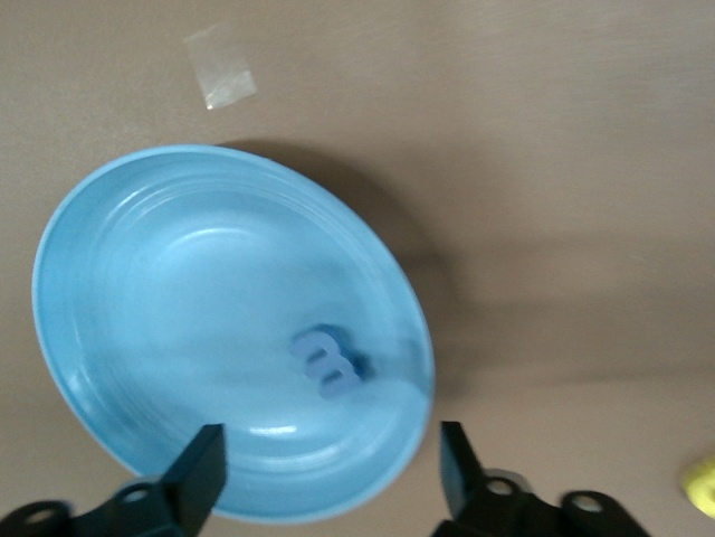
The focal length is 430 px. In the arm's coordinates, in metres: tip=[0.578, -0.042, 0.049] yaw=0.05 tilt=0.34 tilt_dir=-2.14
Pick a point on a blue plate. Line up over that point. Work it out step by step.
Blue plate: at (134, 281)
Spot straight below the gripper: (358, 368)
Gap right in the picture ≈ -0.117 m
Gap up in the picture ≈ 0.037 m
Picture right, in the arm's axes = (cos(yaw), sin(yaw)) = (cos(0.05), sin(0.05)) = (0.999, 0.050)
Picture up, in the arm's axes = (-sin(yaw), cos(yaw)) = (-0.050, 0.999)
Move = gap right × picture right + gap up × picture up = -0.117 × (0.999, 0.050) + 0.037 × (-0.050, 0.999) = (-0.119, 0.031) m
Goal = tip + move = (0.578, -0.042) + (-0.119, 0.031) = (0.459, -0.011) m
Length of the move = √((-0.119)² + 0.031²) = 0.123 m
Lined up before the move (within 0.02 m)? 0.123 ≥ 0.02, so no
